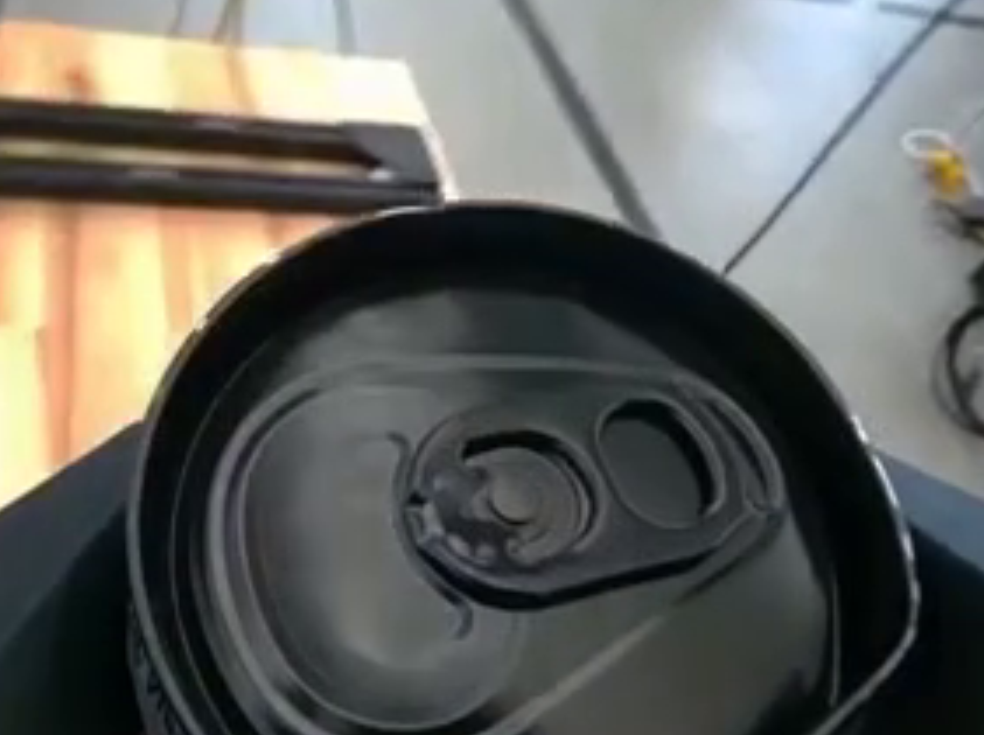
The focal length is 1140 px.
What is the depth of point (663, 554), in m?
0.084
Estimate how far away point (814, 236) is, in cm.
245.8
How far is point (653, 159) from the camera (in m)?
2.486
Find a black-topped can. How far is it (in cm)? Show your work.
Location: (523, 589)
Edge pixels: (130, 542), (908, 552)
Size in the image = √((908 - 130)² + (552 - 542)²) = 778 px
True size ≈ 5.6 cm
Depth = focal length × true size / size in the image = 1140 × 5.6 / 778 = 8.2 cm
